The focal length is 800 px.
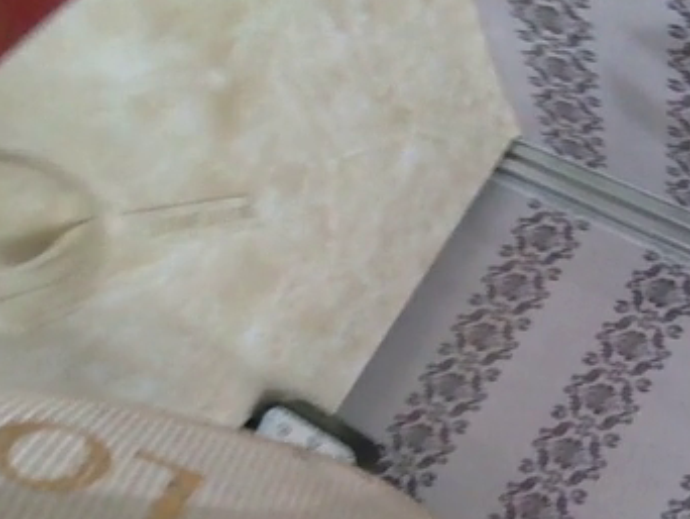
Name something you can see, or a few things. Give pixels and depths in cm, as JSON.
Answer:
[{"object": "ribbon", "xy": [79, 503], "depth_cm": 7.1}]

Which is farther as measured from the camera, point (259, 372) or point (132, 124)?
point (259, 372)

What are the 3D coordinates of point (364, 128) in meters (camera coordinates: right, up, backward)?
(0.016, 0.096, -0.610)

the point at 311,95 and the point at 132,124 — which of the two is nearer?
the point at 132,124

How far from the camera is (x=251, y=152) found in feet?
1.73

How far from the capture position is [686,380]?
0.69m

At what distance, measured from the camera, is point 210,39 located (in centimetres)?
46.5

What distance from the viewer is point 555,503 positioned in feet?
2.27

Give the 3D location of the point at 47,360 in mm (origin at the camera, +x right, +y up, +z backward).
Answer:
(-166, -58, -466)

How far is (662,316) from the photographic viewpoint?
2.392 feet

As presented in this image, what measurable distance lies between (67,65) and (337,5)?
195 millimetres

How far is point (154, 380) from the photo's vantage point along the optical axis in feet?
1.78

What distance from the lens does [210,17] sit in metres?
0.46

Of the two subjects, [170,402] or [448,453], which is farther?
[448,453]

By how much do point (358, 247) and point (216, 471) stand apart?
599 mm

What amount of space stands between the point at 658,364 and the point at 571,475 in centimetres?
13.3

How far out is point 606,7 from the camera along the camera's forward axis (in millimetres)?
571

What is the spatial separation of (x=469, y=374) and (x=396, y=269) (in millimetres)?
132
